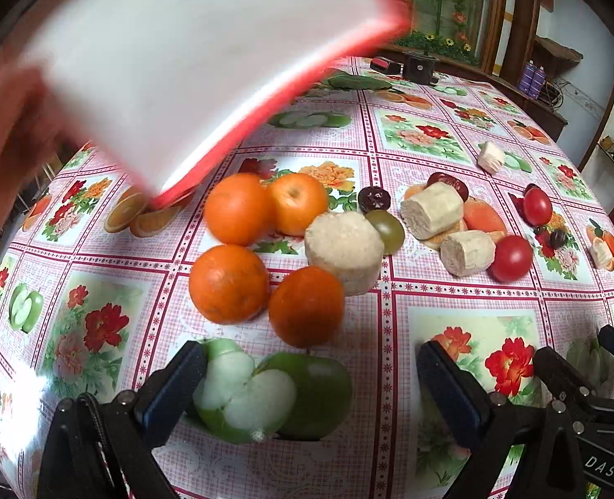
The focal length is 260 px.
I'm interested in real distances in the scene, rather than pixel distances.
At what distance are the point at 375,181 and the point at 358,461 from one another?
175 millimetres

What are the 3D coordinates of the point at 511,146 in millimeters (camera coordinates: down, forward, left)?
(-150, 244, -278)

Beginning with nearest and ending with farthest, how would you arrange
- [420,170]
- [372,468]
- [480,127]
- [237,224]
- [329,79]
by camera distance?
[372,468] < [237,224] < [420,170] < [480,127] < [329,79]

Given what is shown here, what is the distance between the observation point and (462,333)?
0.11 m

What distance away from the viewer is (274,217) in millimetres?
137

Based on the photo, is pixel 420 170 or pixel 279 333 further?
pixel 420 170

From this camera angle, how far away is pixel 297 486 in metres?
0.07

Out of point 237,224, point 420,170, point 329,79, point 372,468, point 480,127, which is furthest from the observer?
point 329,79

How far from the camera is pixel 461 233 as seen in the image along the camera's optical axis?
4.85 inches

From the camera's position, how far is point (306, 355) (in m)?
0.11

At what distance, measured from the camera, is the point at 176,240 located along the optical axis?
151mm

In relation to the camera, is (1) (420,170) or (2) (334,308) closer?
(2) (334,308)

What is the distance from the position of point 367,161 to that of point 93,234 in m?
0.24

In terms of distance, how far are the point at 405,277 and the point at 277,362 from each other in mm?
81

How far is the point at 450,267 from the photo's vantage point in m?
0.13

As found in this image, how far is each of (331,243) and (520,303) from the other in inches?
5.17

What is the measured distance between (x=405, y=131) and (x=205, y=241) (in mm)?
219

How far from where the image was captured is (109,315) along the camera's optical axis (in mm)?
118

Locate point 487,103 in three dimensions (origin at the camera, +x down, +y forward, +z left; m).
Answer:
(-0.290, 0.336, -0.339)

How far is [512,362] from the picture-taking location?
0.10 m

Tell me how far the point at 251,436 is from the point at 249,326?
0.173 ft

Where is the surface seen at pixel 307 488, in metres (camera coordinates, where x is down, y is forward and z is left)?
(0.098, 0.070, 0.000)
